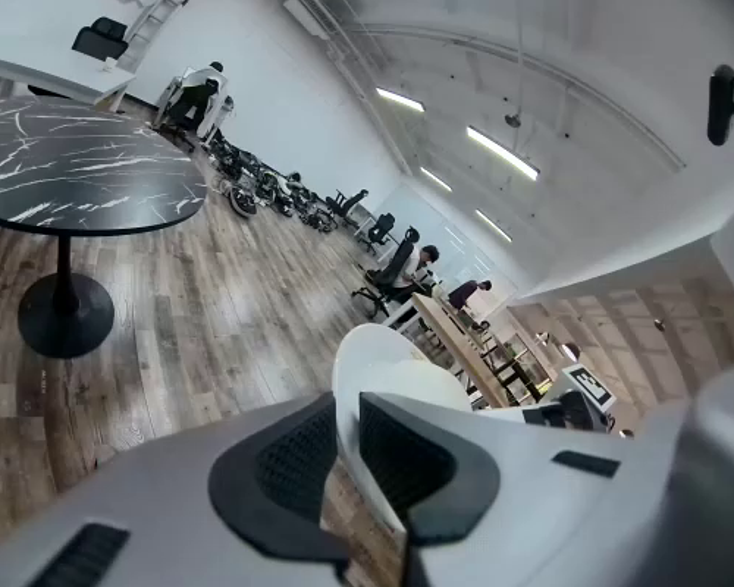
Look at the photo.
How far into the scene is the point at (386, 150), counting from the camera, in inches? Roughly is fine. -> The camera is 235 inches from the point at (386, 150).
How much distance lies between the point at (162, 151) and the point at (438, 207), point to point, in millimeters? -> It's about 6588 millimeters.
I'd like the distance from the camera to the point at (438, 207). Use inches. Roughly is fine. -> That's 241 inches.
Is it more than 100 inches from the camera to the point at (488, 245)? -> Yes
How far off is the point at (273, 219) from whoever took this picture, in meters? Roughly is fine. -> 2.73 meters, roughly.
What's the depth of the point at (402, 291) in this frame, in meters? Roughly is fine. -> Around 2.73 meters.
